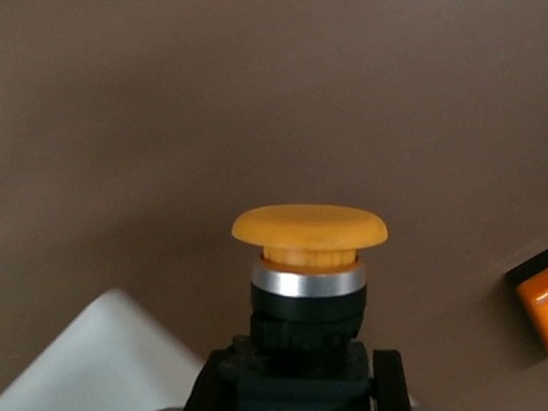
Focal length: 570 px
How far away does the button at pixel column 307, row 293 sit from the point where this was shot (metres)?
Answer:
0.136 m
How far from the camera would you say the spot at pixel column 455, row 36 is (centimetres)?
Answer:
44.4 cm
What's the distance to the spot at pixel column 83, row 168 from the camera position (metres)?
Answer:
0.472 m
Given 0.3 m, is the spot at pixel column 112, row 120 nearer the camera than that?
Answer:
No
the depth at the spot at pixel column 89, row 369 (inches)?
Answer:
10.6 in
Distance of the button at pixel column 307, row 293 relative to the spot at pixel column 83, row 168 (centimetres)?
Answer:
37.5 cm
